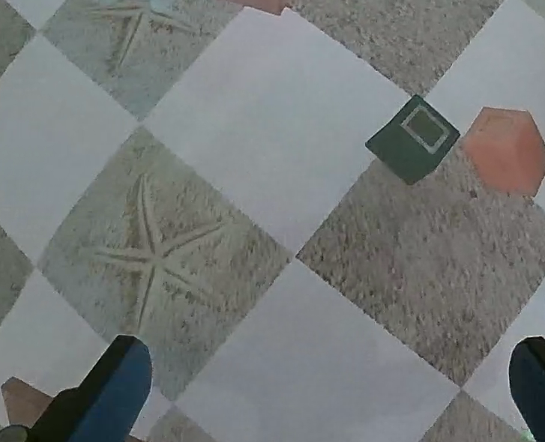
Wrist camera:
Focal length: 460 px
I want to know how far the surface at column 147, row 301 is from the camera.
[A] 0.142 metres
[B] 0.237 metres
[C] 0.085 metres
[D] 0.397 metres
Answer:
A
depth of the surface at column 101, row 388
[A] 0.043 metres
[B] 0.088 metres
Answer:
B
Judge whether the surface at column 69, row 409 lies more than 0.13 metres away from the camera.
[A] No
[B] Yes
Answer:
A
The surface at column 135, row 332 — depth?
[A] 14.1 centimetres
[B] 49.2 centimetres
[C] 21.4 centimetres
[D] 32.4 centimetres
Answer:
A
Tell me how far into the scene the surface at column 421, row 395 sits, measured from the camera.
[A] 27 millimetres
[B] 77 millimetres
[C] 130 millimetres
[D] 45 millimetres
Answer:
C
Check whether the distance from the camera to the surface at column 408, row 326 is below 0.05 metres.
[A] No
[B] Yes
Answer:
A
